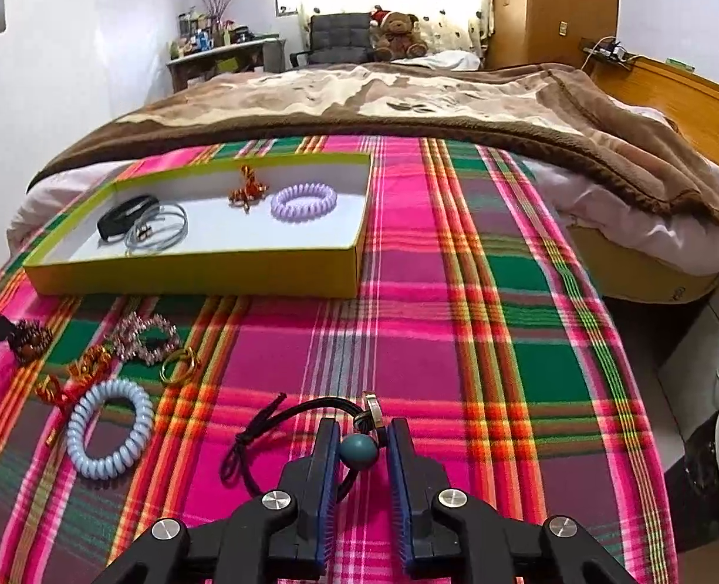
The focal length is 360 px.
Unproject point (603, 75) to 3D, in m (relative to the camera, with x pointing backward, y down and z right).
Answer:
(-1.294, -1.173, 1.231)

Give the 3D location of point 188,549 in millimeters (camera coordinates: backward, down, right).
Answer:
(-53, 51, -35)

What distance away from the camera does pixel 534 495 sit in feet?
0.373

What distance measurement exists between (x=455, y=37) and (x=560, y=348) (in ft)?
8.809

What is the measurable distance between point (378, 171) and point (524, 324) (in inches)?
8.57

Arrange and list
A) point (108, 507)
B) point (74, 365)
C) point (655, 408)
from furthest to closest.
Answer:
point (655, 408) > point (74, 365) > point (108, 507)

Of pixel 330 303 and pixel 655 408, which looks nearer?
pixel 330 303

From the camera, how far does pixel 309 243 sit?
0.241 meters

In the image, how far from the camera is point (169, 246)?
0.249 m

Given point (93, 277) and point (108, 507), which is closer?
point (108, 507)

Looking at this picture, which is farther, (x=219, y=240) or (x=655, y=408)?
(x=655, y=408)

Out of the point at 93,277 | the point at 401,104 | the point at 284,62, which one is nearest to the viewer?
the point at 93,277

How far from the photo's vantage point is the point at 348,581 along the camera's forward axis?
0.306ft

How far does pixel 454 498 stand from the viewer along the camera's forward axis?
68 mm

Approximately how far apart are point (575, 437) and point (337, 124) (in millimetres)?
552

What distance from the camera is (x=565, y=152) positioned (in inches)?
19.42

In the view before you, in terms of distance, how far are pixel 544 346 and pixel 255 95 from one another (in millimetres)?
1120

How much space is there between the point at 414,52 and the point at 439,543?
263.6 centimetres

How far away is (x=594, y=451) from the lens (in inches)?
4.91

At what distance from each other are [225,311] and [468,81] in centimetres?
168.8

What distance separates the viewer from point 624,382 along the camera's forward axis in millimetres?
151

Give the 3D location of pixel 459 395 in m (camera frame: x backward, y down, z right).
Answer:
(-0.153, 0.046, 0.045)

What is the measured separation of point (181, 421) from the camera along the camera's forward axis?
14.2cm
